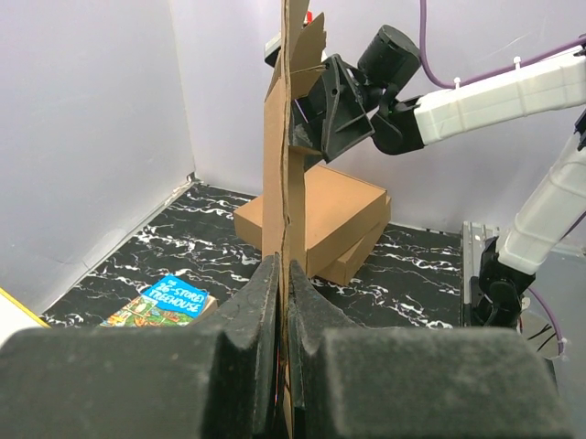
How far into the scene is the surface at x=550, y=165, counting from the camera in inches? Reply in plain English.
About 28.1 in from the camera.
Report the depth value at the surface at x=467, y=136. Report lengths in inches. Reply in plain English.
The surface at x=467, y=136 sits about 29.2 in away.
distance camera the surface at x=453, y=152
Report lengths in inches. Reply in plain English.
The depth is 30.3 in.
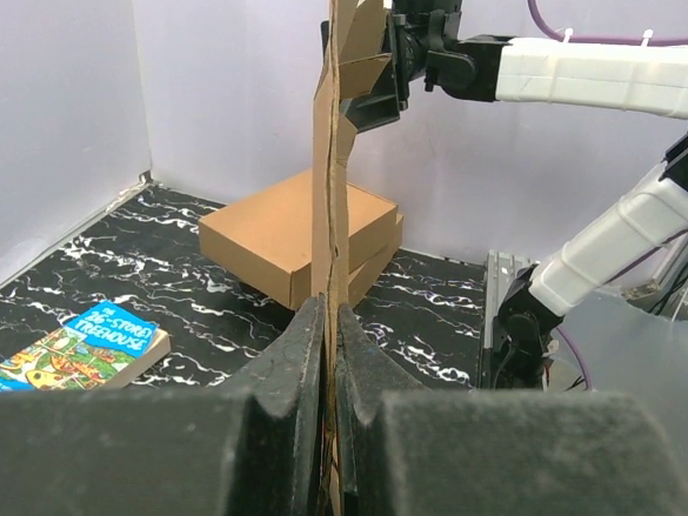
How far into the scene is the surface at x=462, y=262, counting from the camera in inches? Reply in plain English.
About 34.2 in from the camera.
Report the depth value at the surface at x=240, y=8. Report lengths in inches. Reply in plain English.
The surface at x=240, y=8 sits about 30.8 in away.
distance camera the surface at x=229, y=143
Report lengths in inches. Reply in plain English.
The depth is 36.5 in.
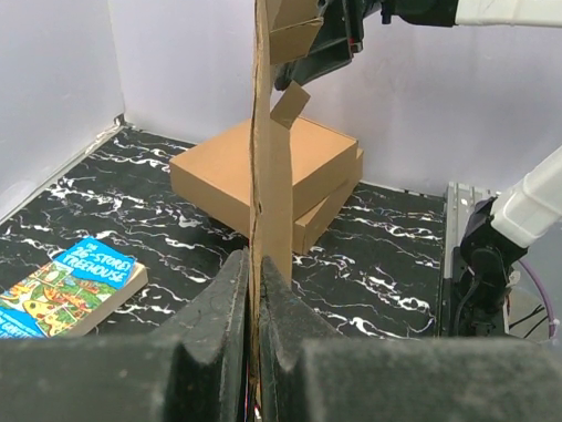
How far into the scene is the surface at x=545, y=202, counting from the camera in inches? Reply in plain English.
About 19.2 in from the camera.
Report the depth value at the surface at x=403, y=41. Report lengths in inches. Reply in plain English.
The surface at x=403, y=41 sits about 29.0 in away.
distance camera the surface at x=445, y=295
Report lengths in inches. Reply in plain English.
The depth is 25.6 in.
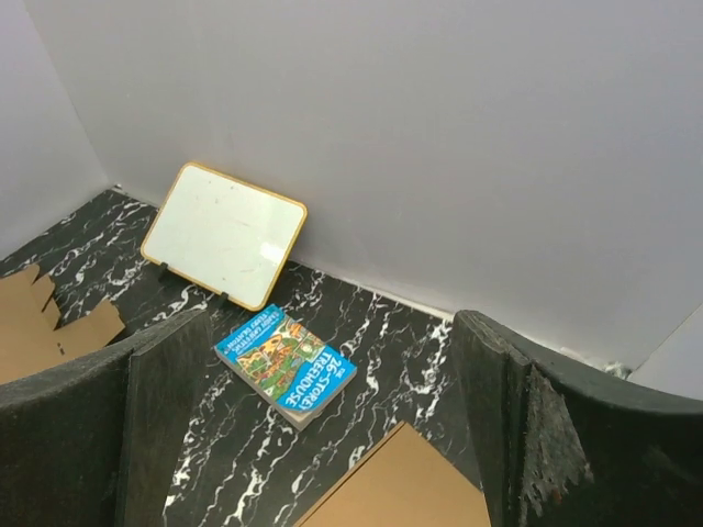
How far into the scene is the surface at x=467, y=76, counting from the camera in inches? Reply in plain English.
About 21.2 in from the camera.
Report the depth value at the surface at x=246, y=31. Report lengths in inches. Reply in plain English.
The surface at x=246, y=31 sits about 24.8 in away.
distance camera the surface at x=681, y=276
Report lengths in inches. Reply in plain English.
The depth is 22.8 in.
